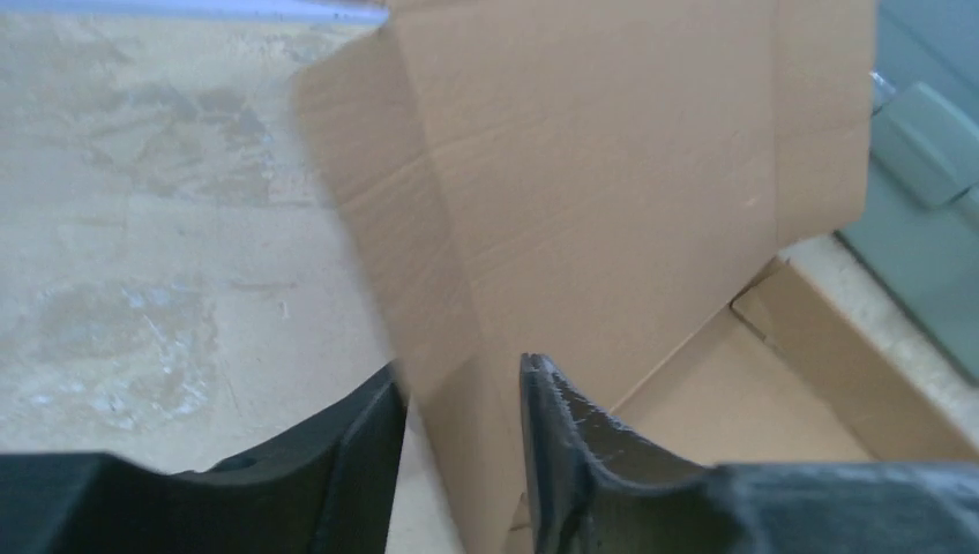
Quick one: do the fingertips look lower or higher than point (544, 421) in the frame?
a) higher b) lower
a) higher
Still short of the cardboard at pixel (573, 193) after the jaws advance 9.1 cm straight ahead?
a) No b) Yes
a) No
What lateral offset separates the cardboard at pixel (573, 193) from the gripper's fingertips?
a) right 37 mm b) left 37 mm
a) right 37 mm
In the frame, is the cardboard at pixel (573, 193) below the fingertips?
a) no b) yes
a) no
